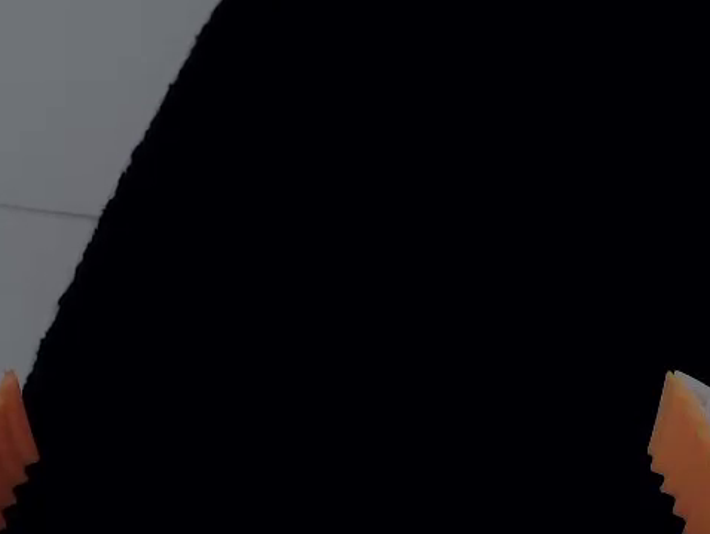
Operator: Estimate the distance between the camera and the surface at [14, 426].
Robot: about 11.5 cm
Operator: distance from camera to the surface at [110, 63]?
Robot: about 39.2 cm
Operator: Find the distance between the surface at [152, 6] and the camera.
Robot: about 41.6 cm
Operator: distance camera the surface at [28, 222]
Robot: about 33.4 cm
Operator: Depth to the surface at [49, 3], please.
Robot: about 43.2 cm
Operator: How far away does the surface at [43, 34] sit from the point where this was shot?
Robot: about 41.4 cm
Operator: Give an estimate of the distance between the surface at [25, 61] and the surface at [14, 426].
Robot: about 34.1 cm
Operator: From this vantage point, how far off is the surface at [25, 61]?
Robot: about 40.2 cm
